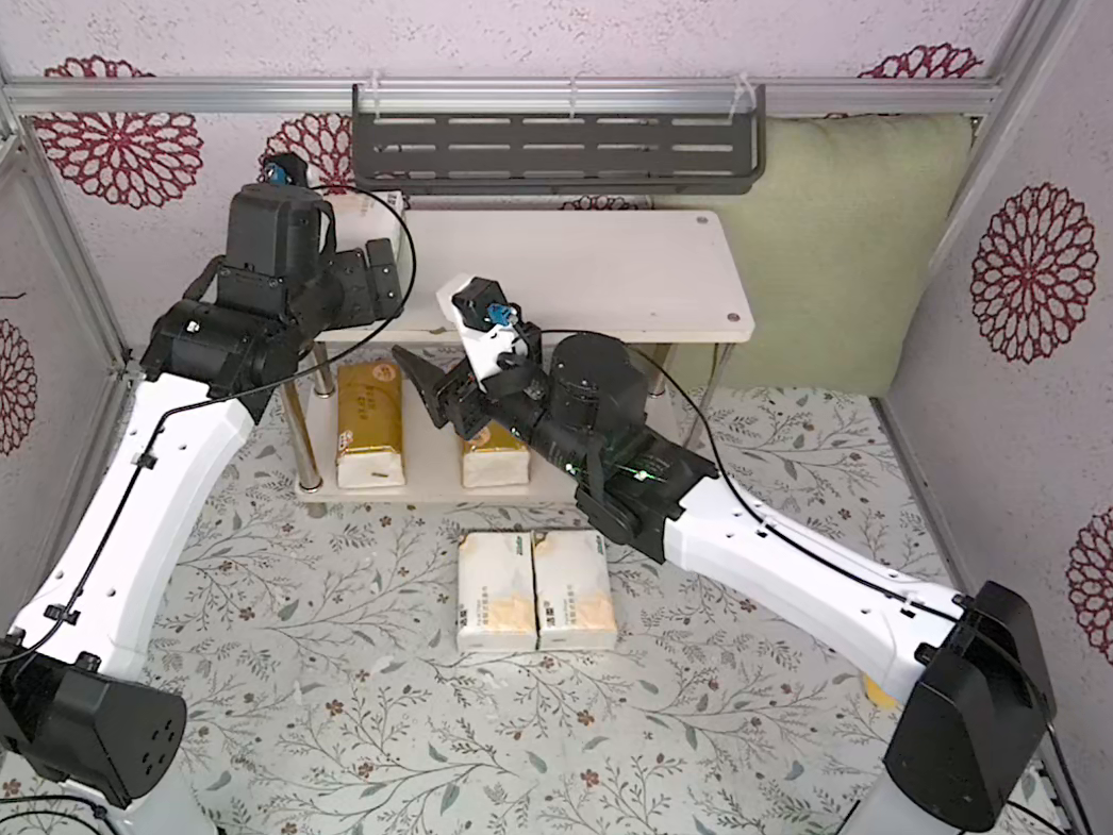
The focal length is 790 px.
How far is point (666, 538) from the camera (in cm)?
56.9
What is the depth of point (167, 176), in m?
1.053
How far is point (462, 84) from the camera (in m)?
0.945
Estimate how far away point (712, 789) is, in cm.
83.1
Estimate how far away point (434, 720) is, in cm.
87.5
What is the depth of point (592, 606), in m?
0.899
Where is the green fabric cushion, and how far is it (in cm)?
(827, 252), 100.1 cm
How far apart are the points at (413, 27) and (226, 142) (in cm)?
28.2
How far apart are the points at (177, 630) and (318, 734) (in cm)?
21.9
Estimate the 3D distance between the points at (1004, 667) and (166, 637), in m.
0.827
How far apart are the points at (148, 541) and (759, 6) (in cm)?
87.4
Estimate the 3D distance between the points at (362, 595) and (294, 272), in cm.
52.6
